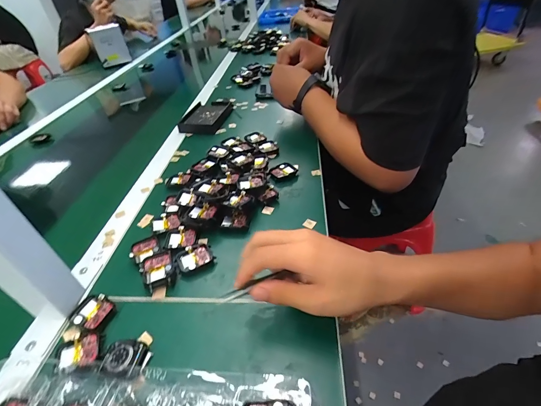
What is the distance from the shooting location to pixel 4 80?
3.297 ft

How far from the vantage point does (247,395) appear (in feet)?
0.76

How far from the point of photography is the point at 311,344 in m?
0.30

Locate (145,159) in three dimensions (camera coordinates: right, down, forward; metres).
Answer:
(-0.691, -0.238, 1.640)

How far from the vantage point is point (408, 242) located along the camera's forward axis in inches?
36.45

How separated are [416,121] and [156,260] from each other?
1.338ft

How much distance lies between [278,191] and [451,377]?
88.4 cm

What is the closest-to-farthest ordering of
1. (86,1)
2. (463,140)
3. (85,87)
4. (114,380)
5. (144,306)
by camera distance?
(114,380) → (144,306) → (463,140) → (86,1) → (85,87)

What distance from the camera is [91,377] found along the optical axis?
10.26 inches

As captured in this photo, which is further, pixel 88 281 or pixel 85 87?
pixel 85 87

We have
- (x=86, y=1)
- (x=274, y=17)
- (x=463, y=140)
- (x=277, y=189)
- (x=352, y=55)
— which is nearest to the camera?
(x=277, y=189)

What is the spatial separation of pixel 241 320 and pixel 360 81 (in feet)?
1.23

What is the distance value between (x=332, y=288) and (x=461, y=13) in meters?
0.54

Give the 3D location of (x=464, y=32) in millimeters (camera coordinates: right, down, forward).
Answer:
(361, -317, 552)

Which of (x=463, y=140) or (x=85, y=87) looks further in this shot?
(x=85, y=87)

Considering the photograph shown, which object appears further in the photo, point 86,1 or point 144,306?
point 86,1

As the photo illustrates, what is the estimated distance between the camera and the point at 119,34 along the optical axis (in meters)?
1.23

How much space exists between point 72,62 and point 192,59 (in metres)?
0.83

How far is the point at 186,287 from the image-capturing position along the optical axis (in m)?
0.36

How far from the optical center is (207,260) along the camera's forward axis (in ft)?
1.24

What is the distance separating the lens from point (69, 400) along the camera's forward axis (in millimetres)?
249

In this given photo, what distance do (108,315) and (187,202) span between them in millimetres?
187

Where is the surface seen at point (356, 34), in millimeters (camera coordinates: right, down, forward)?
(135, -266, 468)
